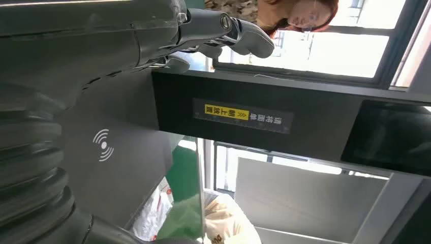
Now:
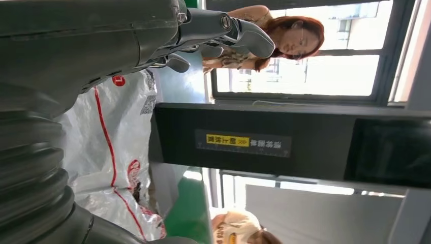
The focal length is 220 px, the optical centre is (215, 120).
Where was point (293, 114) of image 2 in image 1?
[297, 90]
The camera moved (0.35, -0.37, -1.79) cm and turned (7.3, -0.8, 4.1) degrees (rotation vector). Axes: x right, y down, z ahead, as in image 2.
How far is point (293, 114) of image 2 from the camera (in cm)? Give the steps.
In image 1: (297, 90)
Lens distortion: small
Without the rotation = (297, 90) rotated by (-7.3, 0.8, -4.1) degrees = (298, 112)
Shift in x = 298 − 293 = 5 px, too small to triangulate
Estimated depth ≈ 37.6 cm
